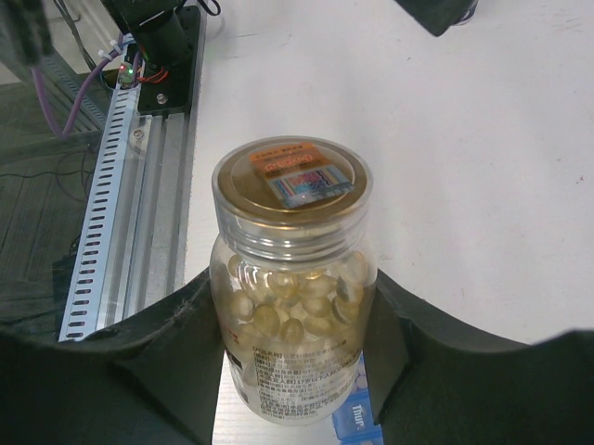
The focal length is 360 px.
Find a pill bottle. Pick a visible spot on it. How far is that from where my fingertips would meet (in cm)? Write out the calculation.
Where the fingertips would meet: at (294, 267), depth ≈ 14.9 cm
Pill bottle: at (293, 269), depth ≈ 8.7 cm
Forward = object depth - fingertip depth = 8.7 - 14.9 = -6.2 cm
Right of the fingertips ≈ 0.0 cm
Down from the fingertips ≈ -0.7 cm
Total distance = sqrt(forward^2 + right^2 + down^2) = sqrt((-6.2)^2 + 0.0^2 + (-0.7)^2) = 6.2 cm
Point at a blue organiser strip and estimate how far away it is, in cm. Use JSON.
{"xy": [355, 428], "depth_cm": 27.5}
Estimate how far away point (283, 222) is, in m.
0.076
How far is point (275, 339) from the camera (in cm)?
9.7
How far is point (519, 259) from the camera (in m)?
0.335
